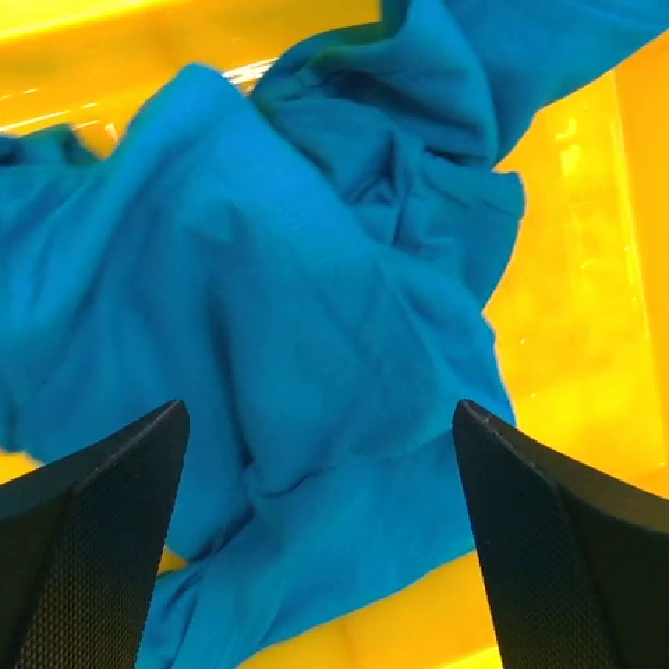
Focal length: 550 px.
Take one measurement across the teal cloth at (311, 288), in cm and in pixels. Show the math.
Physical span ≈ 17.8 cm
Edge pixels: (247, 99), (410, 581)
Span in pixels = √((410 - 247)² + (581 - 99)²) = 509 px
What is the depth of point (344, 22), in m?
0.181
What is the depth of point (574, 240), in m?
0.233
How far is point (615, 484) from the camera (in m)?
0.089
